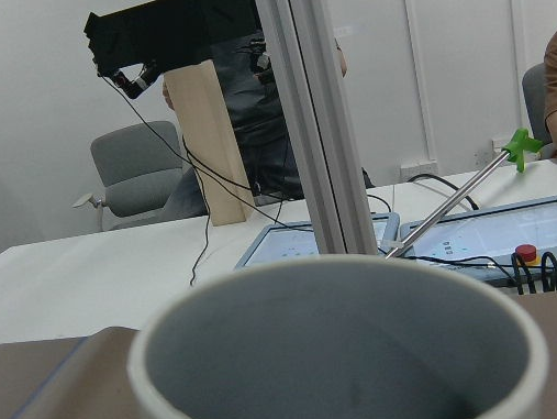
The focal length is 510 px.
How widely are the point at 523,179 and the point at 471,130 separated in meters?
1.358

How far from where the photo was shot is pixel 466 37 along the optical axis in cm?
218.9

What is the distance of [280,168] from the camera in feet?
4.871

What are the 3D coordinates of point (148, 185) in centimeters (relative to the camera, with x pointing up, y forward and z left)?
(11.8, 250.1, 63.3)

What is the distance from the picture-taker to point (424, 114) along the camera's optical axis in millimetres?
2342

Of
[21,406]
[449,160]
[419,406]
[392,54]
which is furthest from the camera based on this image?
[449,160]

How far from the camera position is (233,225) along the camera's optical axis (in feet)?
4.127

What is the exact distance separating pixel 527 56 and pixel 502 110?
24.8 centimetres

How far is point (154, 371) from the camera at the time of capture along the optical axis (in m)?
0.115

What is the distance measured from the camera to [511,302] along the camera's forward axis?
0.117m

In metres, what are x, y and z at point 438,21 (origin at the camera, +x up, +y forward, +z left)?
(0.813, 2.182, -0.694)

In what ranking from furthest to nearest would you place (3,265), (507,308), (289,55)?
(3,265) → (289,55) → (507,308)

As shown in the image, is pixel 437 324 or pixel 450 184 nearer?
pixel 437 324

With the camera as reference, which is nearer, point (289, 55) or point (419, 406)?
point (419, 406)

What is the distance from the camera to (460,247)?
2.705 feet

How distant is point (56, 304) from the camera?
1.105 m

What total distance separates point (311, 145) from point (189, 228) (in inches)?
34.30

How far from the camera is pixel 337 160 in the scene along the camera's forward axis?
1.671 ft

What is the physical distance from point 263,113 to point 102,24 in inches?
20.59

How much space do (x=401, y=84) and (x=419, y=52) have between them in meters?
0.155

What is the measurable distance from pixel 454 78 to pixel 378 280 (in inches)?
92.00

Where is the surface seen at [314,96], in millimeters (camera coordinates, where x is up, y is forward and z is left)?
(109, 489, -35)

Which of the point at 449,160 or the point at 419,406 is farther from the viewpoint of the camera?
the point at 449,160
